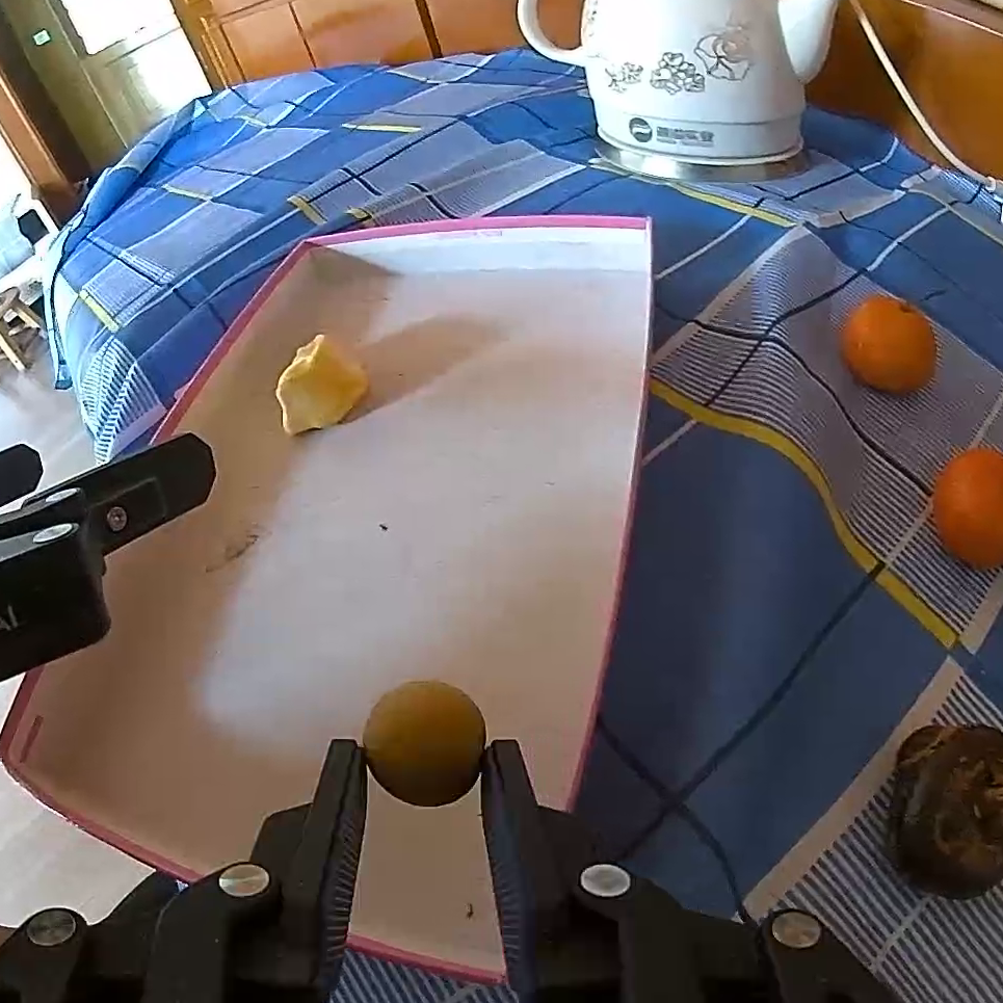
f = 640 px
If a ripple spread out evenly in all directions from the camera, which object would it pass first, the small round tan fruit at [426, 732] or the yellow fruit at [322, 385]? -> the small round tan fruit
Subtracting the camera distance of the yellow fruit at [322, 385] from that of the small round tan fruit at [426, 732], is the result negative or positive? -> negative
If this photo were printed on thin paper and viewed from the front, which side would the yellow fruit at [322, 385] be on, left or right? -> left
Reading the picture as a north-up map, is the yellow fruit at [322, 385] further south than the small round tan fruit at [426, 732]? -> no
If every pixel's y were replaced by height minus y, which side would the yellow fruit at [322, 385] land on, left or right? -> left
